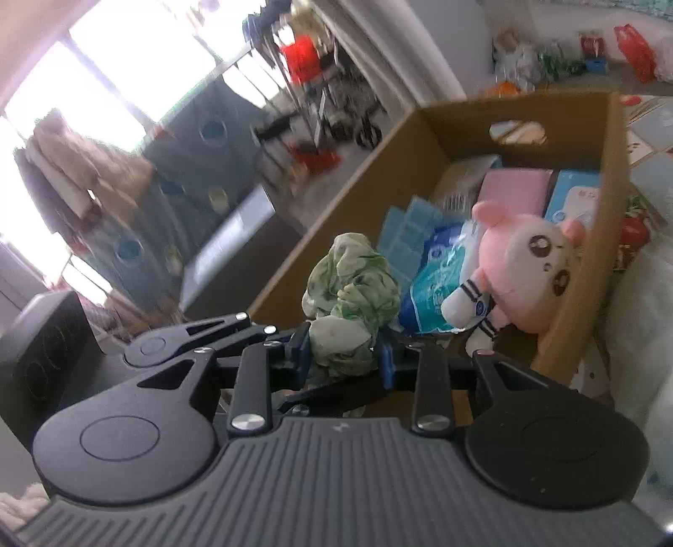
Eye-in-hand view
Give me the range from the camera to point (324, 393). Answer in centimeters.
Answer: 13.0 cm
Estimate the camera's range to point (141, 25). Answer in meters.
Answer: 1.550 m
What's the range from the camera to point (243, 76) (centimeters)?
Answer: 204.8 cm
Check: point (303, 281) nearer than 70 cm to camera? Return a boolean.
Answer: True
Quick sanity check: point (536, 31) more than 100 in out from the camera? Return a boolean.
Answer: False
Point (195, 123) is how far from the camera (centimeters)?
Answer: 187.4 cm
